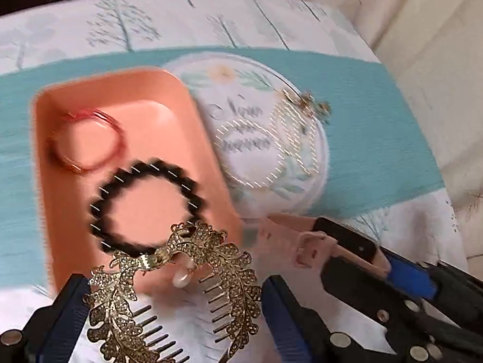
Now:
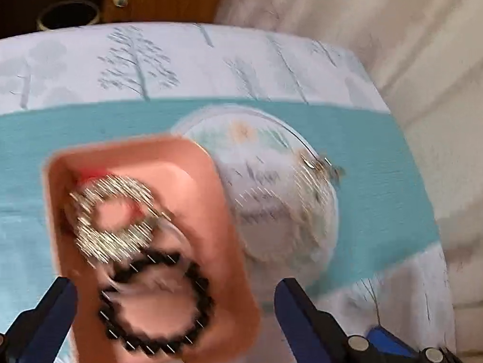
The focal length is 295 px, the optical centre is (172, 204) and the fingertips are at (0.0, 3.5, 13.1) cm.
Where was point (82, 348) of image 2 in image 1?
[66, 261]
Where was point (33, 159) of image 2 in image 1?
[25, 107]
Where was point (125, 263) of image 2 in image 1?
[111, 178]
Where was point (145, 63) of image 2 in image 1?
[129, 23]
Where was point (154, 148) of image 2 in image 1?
[133, 81]
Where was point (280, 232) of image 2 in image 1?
[265, 160]
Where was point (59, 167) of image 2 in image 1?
[45, 100]
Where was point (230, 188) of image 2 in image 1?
[211, 120]
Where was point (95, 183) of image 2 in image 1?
[80, 118]
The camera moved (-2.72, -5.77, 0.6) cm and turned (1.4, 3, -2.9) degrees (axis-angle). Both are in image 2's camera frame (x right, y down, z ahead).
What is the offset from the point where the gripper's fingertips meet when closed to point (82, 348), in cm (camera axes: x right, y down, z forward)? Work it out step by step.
Match in image 1: (66, 261)
Lens distortion: too large to triangulate
Depth by eye ≈ 17.6 cm
Right of the camera ≈ -6.1 cm
Down from the camera ≈ 9.8 cm
From the fingertips = (right, down, depth) - fingertips = (-6.1, 9.8, 17.6) - (0.0, 3.5, 13.1) = (-6.1, 6.3, 4.5) cm
Between the fingers? no
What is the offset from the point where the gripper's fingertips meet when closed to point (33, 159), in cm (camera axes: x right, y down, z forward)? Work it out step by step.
Match in image 1: (25, 107)
Lens distortion: too large to triangulate
Depth by eye ≈ 24.5 cm
Right of the camera ≈ -12.7 cm
Down from the camera ≈ -4.1 cm
From the fingertips = (right, down, depth) - fingertips = (-12.7, -4.1, 24.5) - (0.0, 3.5, 13.1) = (-12.7, -7.6, 11.4) cm
Between the fingers? no
